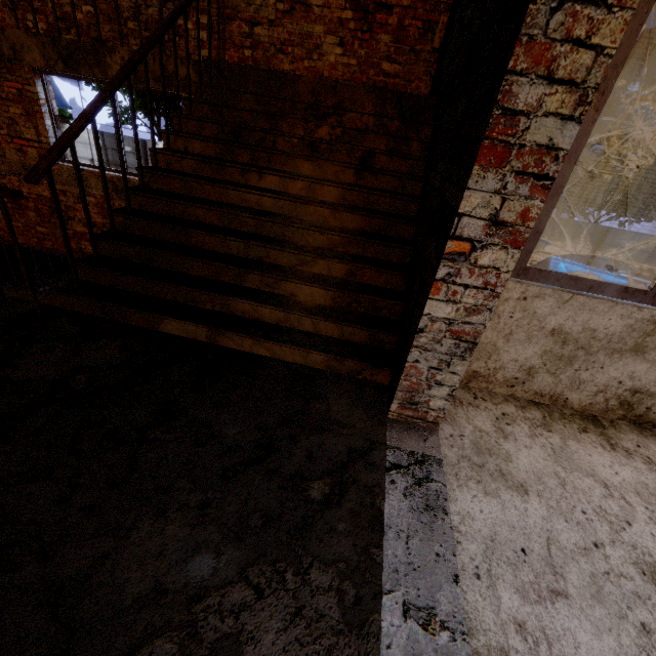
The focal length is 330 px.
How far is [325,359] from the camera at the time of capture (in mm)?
2182

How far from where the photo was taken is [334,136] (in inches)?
123

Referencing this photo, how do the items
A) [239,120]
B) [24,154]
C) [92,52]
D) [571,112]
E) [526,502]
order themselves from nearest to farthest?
[571,112]
[526,502]
[239,120]
[92,52]
[24,154]

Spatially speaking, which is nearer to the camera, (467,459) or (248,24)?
(467,459)

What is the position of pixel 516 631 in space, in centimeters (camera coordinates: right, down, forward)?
(66, 107, 116)

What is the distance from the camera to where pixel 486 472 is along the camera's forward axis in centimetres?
172

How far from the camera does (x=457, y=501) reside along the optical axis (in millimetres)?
1551

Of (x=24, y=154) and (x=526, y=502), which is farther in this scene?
(x=24, y=154)

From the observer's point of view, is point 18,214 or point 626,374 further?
point 18,214

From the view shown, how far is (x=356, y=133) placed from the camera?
3.07 meters

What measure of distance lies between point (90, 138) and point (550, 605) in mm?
29561

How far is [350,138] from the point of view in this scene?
310 cm

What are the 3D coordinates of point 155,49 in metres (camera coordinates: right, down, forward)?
(-2.58, -4.16, 4.90)

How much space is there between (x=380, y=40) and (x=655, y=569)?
19.0ft

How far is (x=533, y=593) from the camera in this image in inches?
49.8

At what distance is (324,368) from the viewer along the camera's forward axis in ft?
7.29

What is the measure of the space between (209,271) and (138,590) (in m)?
1.91

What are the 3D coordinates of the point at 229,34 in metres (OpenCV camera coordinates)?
(-1.40, -4.17, 4.65)

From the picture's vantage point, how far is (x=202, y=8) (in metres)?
4.57

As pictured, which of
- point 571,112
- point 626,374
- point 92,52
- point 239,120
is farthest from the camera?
point 92,52

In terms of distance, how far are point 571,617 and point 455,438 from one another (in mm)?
822

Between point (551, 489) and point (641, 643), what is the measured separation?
0.59m

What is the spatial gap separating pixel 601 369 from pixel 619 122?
96359 mm
